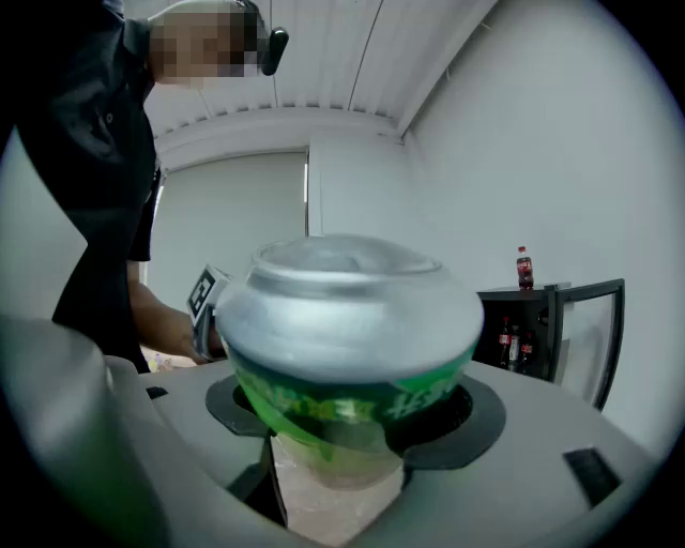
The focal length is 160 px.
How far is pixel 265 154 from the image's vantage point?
1355 mm

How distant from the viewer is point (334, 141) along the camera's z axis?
133.2 cm

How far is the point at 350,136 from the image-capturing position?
4.521 feet

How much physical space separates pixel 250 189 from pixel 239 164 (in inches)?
15.85

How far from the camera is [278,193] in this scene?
131.0cm

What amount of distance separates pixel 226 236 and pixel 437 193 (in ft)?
6.031

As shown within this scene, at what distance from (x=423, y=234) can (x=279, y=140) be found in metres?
1.680

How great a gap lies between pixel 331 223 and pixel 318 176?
455 millimetres

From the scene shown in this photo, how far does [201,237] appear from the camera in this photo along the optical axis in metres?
1.154

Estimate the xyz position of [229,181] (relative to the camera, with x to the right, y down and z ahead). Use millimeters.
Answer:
(-1126, -886, 1262)

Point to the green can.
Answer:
(352, 320)

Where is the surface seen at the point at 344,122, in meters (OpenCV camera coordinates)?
(-0.009, -1.521, 1.299)

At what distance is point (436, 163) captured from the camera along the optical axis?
1.156 meters

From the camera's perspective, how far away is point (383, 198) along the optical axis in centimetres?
131.5

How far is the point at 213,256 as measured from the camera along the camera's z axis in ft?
3.781
